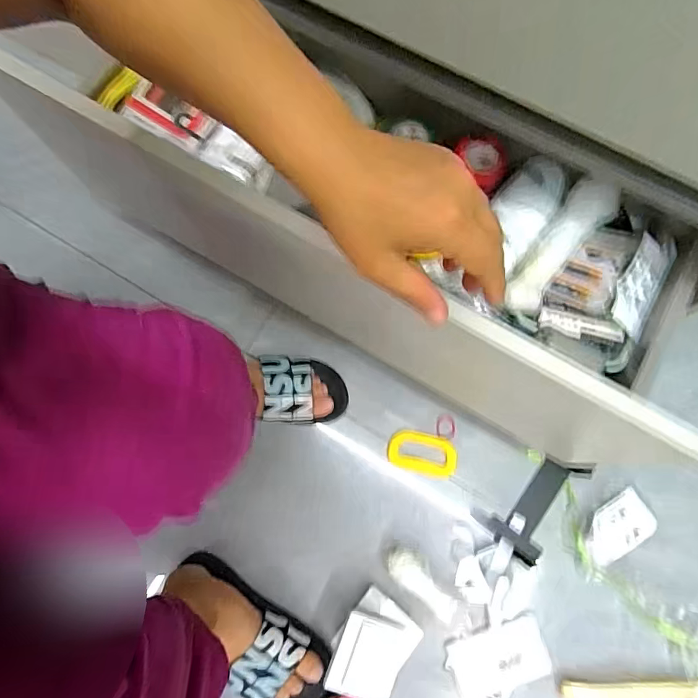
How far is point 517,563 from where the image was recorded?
662mm

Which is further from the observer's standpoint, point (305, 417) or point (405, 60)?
point (305, 417)

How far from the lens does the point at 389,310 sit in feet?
2.001

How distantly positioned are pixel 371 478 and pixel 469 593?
0.216 m

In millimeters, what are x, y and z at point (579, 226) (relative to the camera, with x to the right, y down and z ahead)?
(280, -149, 539)

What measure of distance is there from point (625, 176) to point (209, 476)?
469mm

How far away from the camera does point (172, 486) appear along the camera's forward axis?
28.1cm

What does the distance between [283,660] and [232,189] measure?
585mm

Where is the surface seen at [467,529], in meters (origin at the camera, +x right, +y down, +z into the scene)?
(0.177, 0.271, 0.663)

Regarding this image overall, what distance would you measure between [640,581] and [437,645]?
31.3 cm

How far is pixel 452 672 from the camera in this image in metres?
0.629

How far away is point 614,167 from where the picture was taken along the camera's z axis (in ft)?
1.448

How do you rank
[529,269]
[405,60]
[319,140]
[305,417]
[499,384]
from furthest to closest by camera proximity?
[305,417], [499,384], [529,269], [405,60], [319,140]

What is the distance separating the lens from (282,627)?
0.601m

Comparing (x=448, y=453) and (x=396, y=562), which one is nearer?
(x=396, y=562)

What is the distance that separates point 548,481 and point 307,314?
0.449 meters

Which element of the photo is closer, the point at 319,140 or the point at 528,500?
the point at 319,140

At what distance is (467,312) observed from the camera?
36.6cm

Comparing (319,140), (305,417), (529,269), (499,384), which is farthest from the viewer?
(305,417)

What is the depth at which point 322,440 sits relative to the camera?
27.62 inches

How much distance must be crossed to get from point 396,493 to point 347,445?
0.343 feet

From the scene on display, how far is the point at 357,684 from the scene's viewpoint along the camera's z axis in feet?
1.869

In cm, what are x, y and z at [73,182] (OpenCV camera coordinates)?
(-51.9, -31.3, 83.5)
